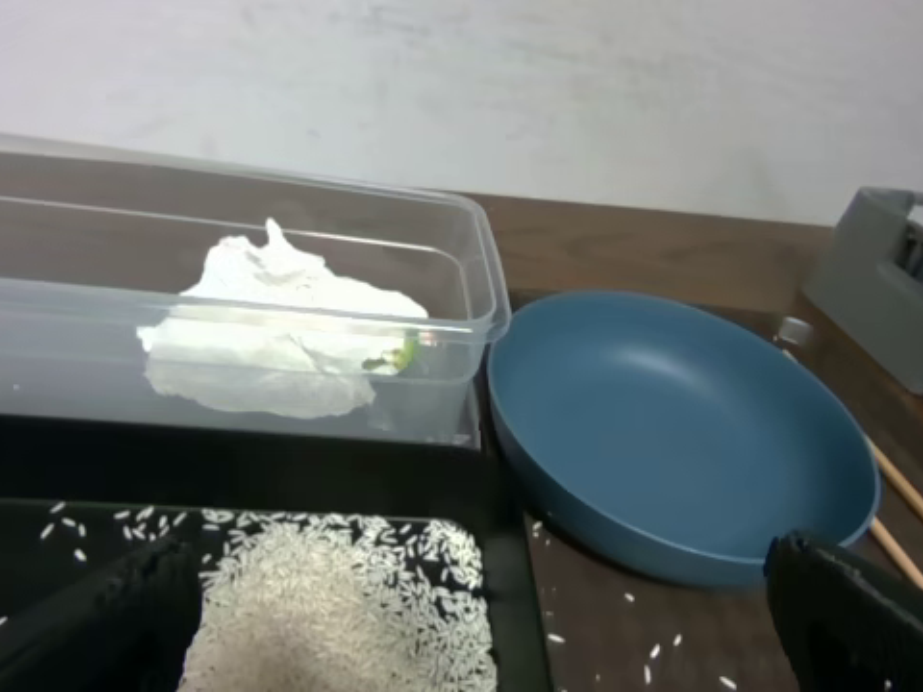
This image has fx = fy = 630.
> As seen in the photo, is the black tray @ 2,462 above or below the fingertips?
Above.
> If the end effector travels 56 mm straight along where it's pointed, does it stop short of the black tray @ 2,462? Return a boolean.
True
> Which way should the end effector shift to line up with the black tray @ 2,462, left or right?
Left.
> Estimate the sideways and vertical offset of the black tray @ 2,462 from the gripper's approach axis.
Left: 192 mm, down: 80 mm.
